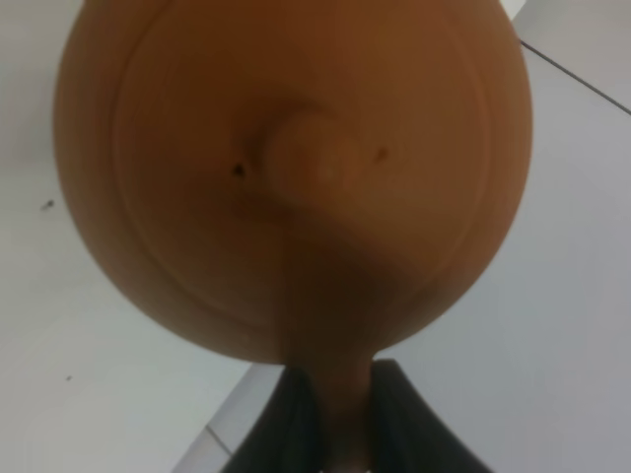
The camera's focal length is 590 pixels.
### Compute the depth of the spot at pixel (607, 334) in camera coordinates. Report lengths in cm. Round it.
41

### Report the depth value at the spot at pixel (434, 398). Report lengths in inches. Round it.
17

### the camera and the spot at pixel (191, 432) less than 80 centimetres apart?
yes

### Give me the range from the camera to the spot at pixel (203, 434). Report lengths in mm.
445

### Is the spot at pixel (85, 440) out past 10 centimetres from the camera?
yes

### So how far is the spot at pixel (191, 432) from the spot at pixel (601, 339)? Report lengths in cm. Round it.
29

